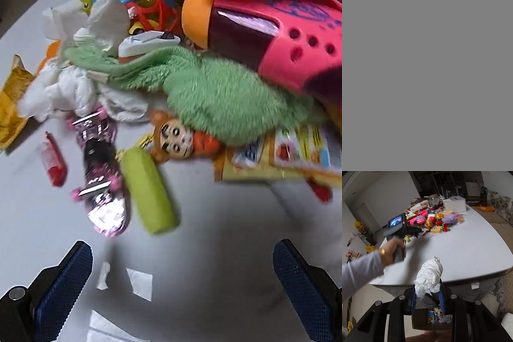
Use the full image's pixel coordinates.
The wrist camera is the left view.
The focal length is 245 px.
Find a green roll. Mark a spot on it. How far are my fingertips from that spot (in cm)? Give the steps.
Where the fingertips would meet: at (183, 242), depth ≈ 13.1 cm
Green roll: at (152, 191), depth ≈ 13.1 cm
Forward = object depth − fingertip depth = 13.1 − 13.1 = 0.0 cm
Right of the fingertips ≈ -1.7 cm
Down from the fingertips ≈ -2.8 cm
Distance = √(forward² + right² + down²) = √(0.0² + (-1.7)² + (-2.8)²) = 3.3 cm
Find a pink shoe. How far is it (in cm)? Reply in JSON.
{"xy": [321, 52], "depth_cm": 6.9}
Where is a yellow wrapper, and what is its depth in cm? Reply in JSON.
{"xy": [11, 100], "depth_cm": 14.9}
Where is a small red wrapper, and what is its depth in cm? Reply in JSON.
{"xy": [54, 160], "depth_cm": 15.4}
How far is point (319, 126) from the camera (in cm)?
12.3
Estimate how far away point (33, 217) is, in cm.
14.1
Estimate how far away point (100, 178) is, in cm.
14.0
